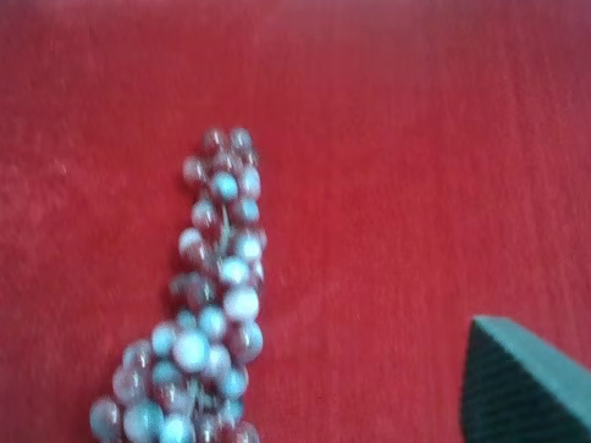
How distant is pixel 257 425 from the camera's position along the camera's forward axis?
0.400 meters

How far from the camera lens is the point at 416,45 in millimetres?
573

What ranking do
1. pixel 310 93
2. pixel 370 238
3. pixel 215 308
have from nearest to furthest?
pixel 215 308 → pixel 370 238 → pixel 310 93

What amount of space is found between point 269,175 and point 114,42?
0.573 ft

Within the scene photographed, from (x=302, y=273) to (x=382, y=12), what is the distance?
0.249m

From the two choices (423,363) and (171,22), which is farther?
(171,22)

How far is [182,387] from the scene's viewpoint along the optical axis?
0.357 metres

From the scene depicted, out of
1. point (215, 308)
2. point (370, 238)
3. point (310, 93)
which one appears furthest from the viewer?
point (310, 93)

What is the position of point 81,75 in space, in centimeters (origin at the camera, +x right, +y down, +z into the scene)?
(-15.7, -10.7, 54.5)

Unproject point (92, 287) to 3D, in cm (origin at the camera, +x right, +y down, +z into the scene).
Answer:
(-12.2, 3.9, 44.5)

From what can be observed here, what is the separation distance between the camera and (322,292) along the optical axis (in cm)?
44.7

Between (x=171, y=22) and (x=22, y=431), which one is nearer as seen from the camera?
(x=22, y=431)

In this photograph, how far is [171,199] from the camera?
1.584 feet

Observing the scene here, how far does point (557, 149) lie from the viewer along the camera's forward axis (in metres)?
0.517

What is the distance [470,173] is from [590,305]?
4.42 inches

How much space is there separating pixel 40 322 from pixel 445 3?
1.287 feet

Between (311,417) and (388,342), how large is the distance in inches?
2.50

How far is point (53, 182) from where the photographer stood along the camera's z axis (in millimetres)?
488

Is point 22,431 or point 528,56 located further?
point 528,56

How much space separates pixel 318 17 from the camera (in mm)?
589

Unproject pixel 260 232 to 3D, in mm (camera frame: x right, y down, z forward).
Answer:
(-22, 7, 469)

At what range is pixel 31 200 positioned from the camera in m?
0.479

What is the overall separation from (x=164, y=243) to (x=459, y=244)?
18.4cm
